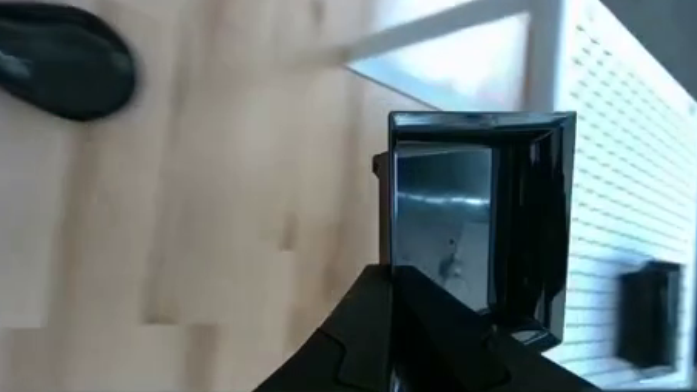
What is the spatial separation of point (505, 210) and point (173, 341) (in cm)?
19.6

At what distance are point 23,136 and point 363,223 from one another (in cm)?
20.6

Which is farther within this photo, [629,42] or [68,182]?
[629,42]

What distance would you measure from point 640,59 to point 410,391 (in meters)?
0.276

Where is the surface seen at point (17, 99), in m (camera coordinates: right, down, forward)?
(-0.142, -0.041, 0.217)

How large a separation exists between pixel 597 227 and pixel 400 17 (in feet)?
0.706

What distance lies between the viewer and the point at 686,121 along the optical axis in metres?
0.343

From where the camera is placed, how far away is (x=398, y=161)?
12.3cm

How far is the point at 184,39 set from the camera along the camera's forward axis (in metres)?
0.267

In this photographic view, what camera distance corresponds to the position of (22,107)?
21.9 centimetres

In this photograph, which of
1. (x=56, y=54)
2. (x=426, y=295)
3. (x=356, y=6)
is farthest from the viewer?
(x=356, y=6)

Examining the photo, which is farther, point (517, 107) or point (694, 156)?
point (517, 107)

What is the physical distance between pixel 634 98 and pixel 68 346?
1.041 feet

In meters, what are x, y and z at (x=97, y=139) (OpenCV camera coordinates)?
(-0.118, -0.027, 0.239)

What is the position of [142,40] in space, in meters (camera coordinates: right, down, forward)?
(-0.102, -0.077, 0.253)

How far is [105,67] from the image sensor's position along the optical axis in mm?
234

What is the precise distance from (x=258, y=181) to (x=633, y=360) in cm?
23.7

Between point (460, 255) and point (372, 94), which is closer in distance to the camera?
point (460, 255)

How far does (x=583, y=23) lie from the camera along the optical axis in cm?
23.4

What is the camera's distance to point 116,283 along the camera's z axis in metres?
0.243

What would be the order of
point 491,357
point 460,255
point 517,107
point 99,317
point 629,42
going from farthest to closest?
point 517,107, point 629,42, point 99,317, point 460,255, point 491,357

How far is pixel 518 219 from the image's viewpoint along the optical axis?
5.43 inches

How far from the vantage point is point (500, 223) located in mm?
140
